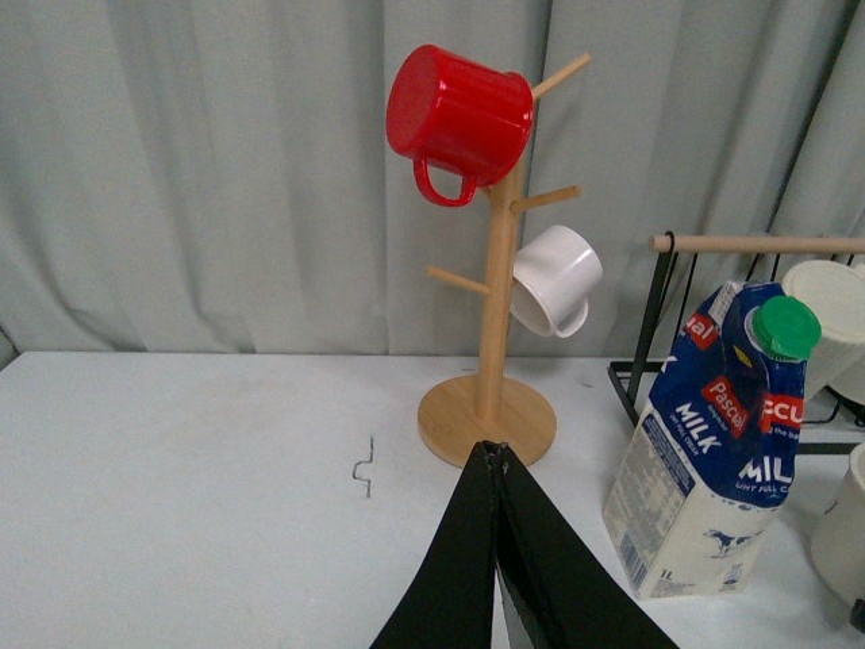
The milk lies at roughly 0.304m from the camera.
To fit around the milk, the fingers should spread 0.097m.
